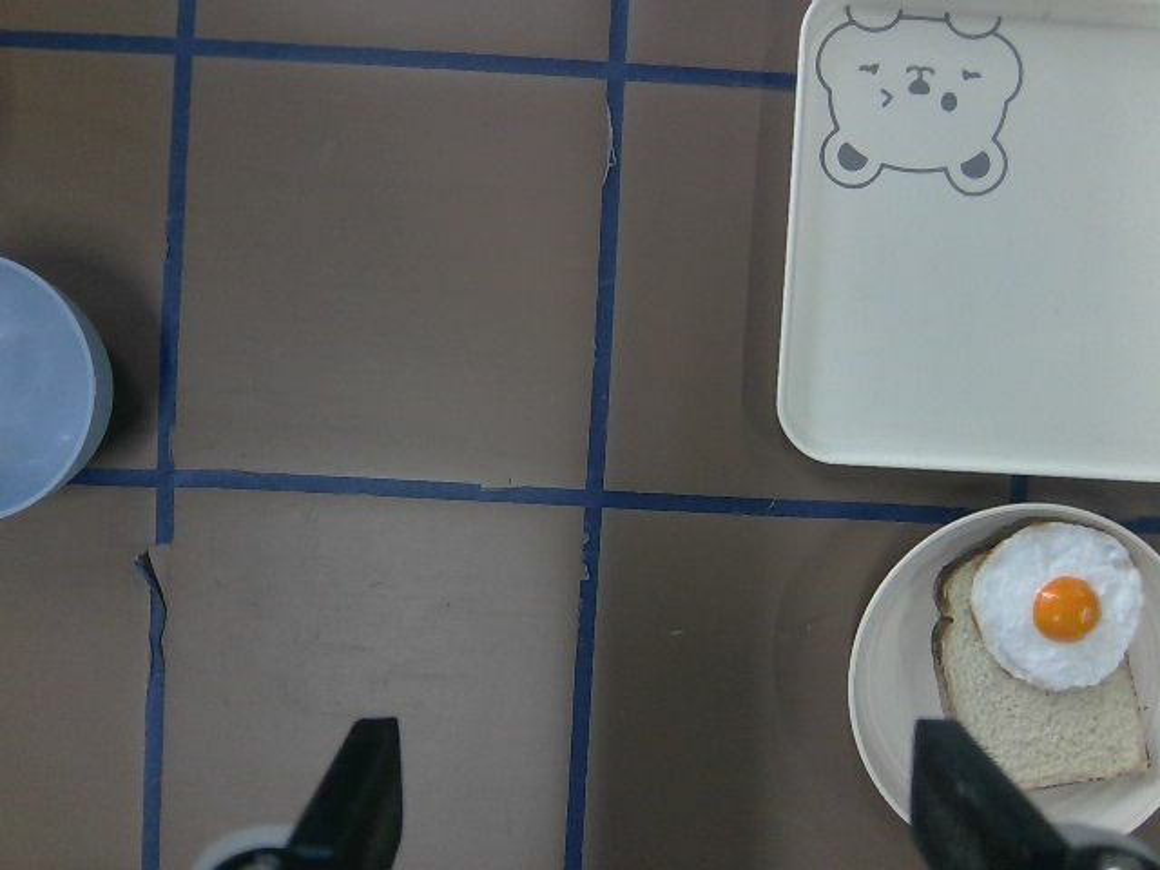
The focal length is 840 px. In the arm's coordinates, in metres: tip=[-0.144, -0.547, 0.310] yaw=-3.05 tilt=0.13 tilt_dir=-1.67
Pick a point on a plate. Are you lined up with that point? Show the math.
Plate: pixel (892, 666)
Going straight down, the gripper lands at: (599, 549)
Gap right in the picture ~ 0.162 m
Gap up in the picture ~ -0.069 m
Picture right, in the arm's axes = (cos(yaw), sin(yaw)) = (cos(-3.05), sin(-3.05)) = (-0.996, -0.091)
Picture up, in the arm's axes = (-sin(yaw), cos(yaw)) = (0.091, -0.996)
Move = gap right * picture right + gap up * picture up = 0.162 * (-0.996, -0.091) + (-0.069) * (0.091, -0.996) = (-0.168, 0.054) m
New position = tip + move = (-0.144, -0.547) + (-0.168, 0.054) = (-0.312, -0.493) m
Distance to move = sqrt((-0.168)**2 + 0.054**2) = 0.176 m
Lined up (within 0.02 m)? 0.176 >= 0.02, so no
